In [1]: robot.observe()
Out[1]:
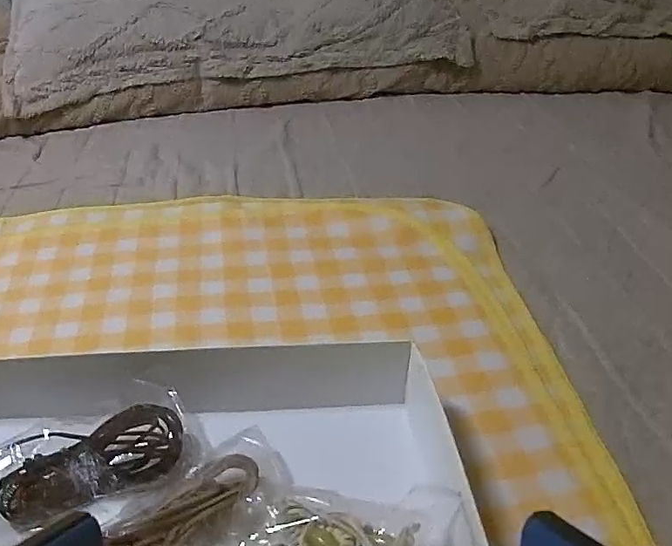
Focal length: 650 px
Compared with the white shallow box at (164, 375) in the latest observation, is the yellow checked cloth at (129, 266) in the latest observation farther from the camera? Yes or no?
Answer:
yes
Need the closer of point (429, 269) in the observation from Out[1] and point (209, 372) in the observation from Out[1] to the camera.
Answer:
point (209, 372) in the observation from Out[1]
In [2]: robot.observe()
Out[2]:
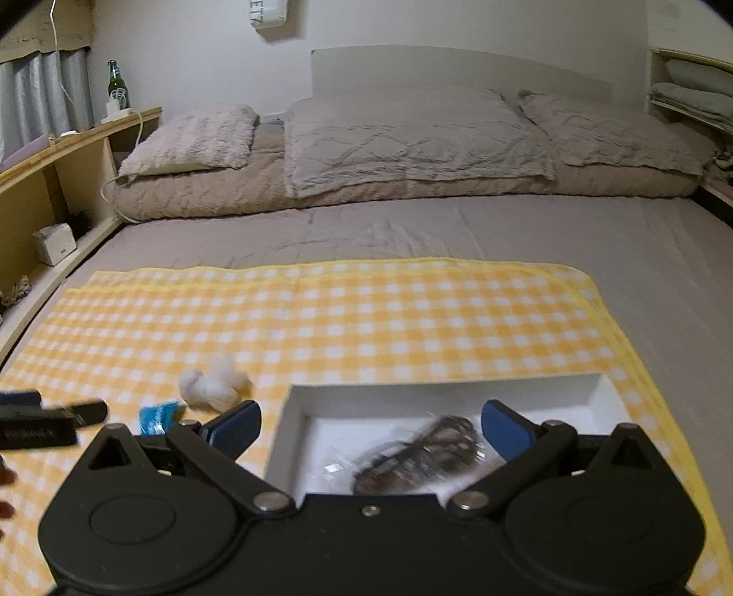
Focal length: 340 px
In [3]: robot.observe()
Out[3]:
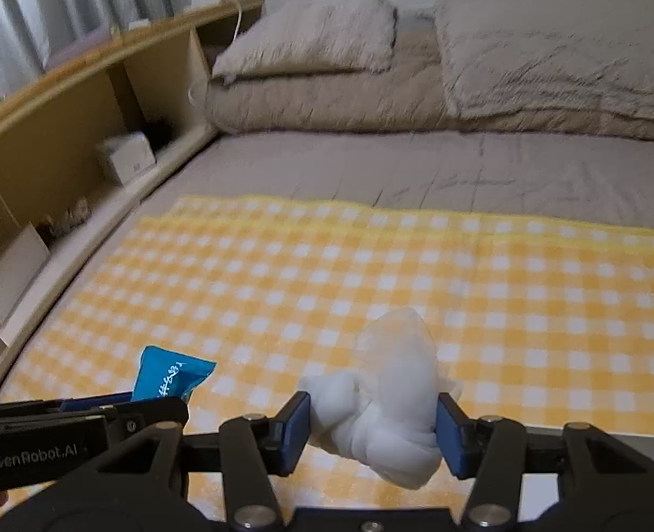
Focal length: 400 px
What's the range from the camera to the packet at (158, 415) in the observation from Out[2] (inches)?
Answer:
12.1 inches
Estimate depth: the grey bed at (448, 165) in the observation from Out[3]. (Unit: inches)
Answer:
22.5 inches
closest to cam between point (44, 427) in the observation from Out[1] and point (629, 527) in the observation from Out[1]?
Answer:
point (629, 527) in the observation from Out[1]
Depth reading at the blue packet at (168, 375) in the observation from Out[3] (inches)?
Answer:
7.4 inches
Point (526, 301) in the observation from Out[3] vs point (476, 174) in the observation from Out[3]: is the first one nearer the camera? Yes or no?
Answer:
yes
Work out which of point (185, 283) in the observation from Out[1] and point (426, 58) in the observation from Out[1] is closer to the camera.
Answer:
point (185, 283) in the observation from Out[1]
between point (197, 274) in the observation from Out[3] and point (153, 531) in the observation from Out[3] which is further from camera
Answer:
point (197, 274) in the observation from Out[3]
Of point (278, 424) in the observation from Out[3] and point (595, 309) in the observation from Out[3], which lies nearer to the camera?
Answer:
point (278, 424) in the observation from Out[3]
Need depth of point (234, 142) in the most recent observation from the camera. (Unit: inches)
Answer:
31.9 inches
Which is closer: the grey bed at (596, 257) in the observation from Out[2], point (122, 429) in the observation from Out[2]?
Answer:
point (122, 429) in the observation from Out[2]
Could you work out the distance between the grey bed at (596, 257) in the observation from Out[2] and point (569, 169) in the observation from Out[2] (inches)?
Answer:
14.7 inches
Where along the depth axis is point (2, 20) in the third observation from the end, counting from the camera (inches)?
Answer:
34.9 inches
